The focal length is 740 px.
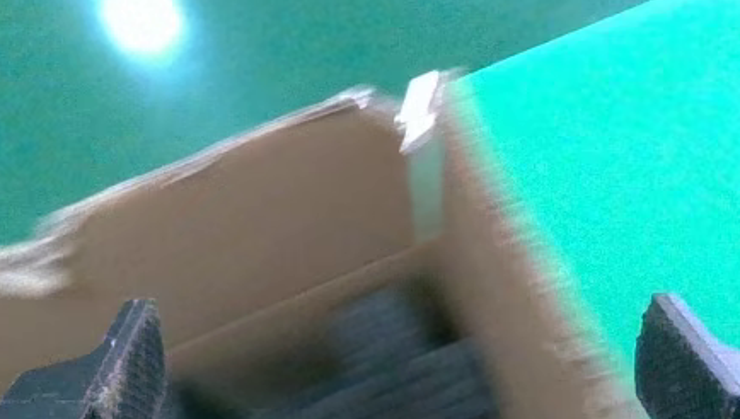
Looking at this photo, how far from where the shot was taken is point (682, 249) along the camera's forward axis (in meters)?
0.44

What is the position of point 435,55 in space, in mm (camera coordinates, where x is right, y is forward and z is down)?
(43, 502, -100)

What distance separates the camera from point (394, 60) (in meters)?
0.50

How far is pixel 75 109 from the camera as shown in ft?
1.64

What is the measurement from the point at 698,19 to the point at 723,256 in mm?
165

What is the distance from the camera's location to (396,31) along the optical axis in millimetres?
510

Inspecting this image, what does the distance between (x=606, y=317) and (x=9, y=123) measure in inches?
15.87

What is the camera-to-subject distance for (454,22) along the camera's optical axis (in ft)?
1.68

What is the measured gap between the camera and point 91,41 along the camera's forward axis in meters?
0.52

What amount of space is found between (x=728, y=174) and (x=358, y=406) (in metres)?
0.28

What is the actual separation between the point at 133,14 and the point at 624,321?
38.4 centimetres

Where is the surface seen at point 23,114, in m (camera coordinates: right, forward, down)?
(-0.233, 0.499, -0.063)

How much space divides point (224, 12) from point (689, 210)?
0.33 metres

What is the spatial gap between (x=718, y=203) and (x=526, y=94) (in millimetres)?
135

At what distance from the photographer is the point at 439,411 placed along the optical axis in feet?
1.09

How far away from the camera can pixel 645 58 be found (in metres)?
0.50

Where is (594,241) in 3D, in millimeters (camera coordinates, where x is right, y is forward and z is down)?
(134, 448, 20)

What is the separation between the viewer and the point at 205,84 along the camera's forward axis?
0.50 metres
